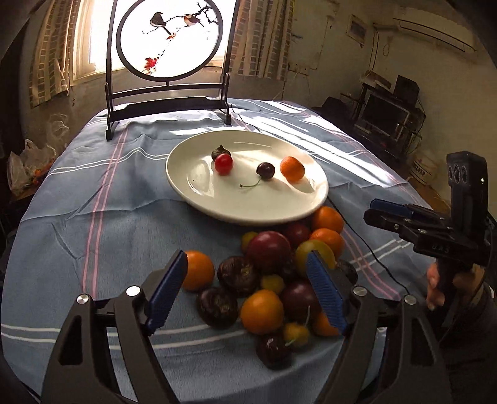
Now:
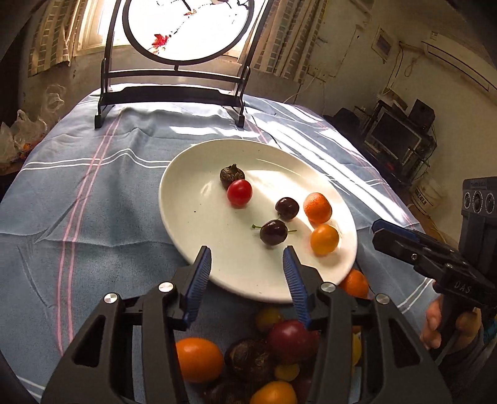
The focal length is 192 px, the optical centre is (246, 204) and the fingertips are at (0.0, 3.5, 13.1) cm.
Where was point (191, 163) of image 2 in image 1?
[188, 150]
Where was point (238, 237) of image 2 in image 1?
[229, 192]
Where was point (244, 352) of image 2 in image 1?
[230, 263]
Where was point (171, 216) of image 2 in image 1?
[177, 183]
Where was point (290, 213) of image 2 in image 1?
[268, 173]
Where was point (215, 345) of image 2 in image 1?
[209, 259]
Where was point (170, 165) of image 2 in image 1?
[171, 153]
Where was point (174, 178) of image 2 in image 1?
[176, 161]
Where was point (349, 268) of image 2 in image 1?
[319, 204]
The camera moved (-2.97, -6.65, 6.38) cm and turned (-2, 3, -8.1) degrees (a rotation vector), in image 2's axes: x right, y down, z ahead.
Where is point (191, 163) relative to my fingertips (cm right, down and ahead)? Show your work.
Match in image 1: (188, 150)
Lens distortion: too large to triangulate
Depth by eye: about 24.7 cm
Right of the camera: about -7.4 cm
Down from the camera: about -5.5 cm
Offset = (right, down, depth) - fingertips = (-7.4, -5.5, 24.7) - (0.0, 3.5, 13.1) = (-7.4, -9.0, 11.6) cm
Between the fingers? no
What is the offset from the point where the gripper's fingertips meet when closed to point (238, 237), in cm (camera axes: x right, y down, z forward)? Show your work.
Match in image 1: (229, 192)
Lens distortion: small
With the camera's turn undone = (229, 192) rotated by (2, -3, 8.1) degrees = (221, 182)
Shift in y = 182 - 237 = -55 px
Pixels from centre = 182 - 204 = -22 px
Depth = (focal length * move down - pixels from centre * move ahead) / shift = (192 * (-6.65) - (-22) * 6.38) / (-55) = (-1276.8 - (-140.36)) / (-55) = -1136.44 / (-55) = 20.7 cm
Right of the camera = (x - centre x) * depth / focal length = (238 - 246) * 20.7 / 192 = -0.9 cm
Down from the camera = (y - centre y) * depth / focal length = (237 - 204) * 20.7 / 192 = 3.6 cm
Offset = (right, down, depth) - fingertips = (-0.9, 3.6, 20.7) - (0.0, 3.5, 13.1) = (-0.9, 0.1, 7.6) cm
Between the fingers? no
